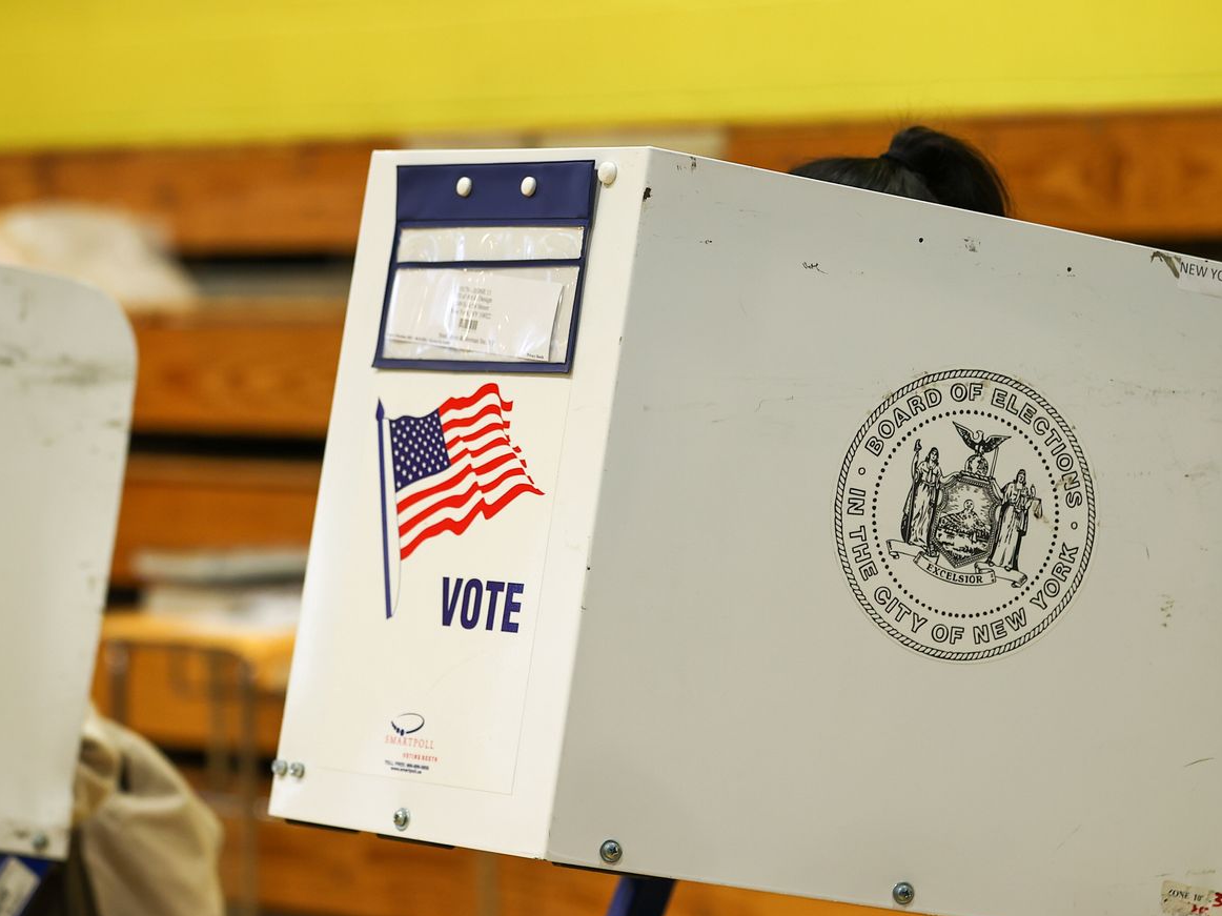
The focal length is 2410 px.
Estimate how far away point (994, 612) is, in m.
1.710
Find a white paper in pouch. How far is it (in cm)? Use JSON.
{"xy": [474, 313], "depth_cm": 171.9}
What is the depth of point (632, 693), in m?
1.643
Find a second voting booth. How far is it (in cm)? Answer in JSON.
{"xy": [801, 545], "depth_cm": 167.7}
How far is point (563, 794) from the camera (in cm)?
162.3
